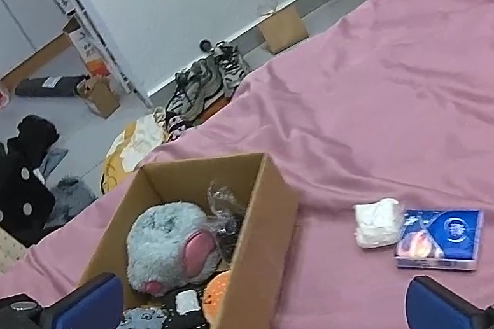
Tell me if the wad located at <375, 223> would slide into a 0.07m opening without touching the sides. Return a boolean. true
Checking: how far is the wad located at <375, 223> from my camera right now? 41.2cm
